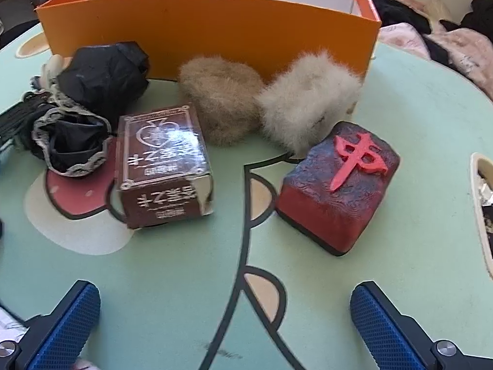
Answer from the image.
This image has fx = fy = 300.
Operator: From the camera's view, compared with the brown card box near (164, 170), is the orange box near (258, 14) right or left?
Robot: right
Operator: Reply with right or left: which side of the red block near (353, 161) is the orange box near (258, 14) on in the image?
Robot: left
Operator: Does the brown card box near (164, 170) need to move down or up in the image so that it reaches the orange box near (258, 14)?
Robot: up
